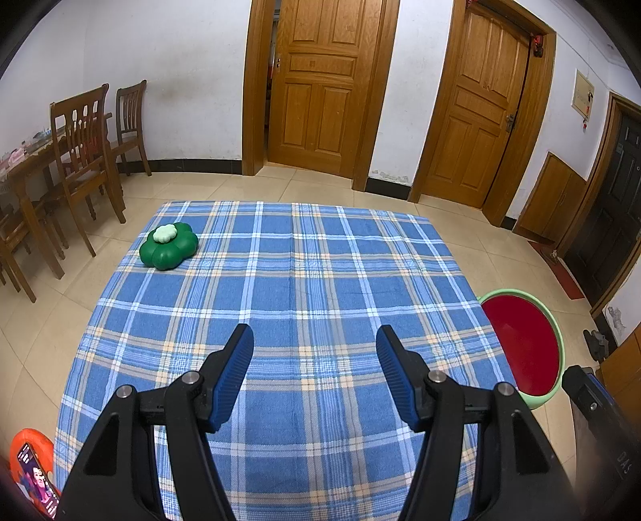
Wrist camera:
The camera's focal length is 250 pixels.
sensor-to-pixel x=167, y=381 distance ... 19 centimeters.
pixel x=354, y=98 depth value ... 151 centimeters.
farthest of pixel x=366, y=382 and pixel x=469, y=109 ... Pixel x=469, y=109.
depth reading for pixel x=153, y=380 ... 19 centimeters.
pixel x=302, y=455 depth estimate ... 16 centimeters.
